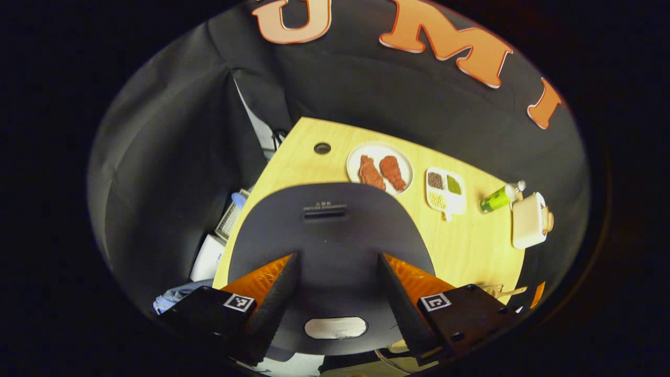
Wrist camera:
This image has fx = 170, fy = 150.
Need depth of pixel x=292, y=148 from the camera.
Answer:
In camera coordinates, pixel x=292, y=148 has a depth of 50.2 cm.
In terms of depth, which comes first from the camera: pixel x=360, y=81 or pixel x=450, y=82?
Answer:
Between pixel x=360, y=81 and pixel x=450, y=82, the one that comes first in depth is pixel x=450, y=82.
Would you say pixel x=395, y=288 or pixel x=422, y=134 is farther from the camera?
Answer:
In terms of distance to the camera, between pixel x=395, y=288 and pixel x=422, y=134 the larger belongs to pixel x=422, y=134.
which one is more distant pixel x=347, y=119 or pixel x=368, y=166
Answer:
Comparing pixel x=347, y=119 with pixel x=368, y=166, the object at greater depth is pixel x=347, y=119.
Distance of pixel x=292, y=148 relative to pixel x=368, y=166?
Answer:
In the real scene, pixel x=368, y=166 and pixel x=292, y=148 are separated by 24.5 cm, point to point.
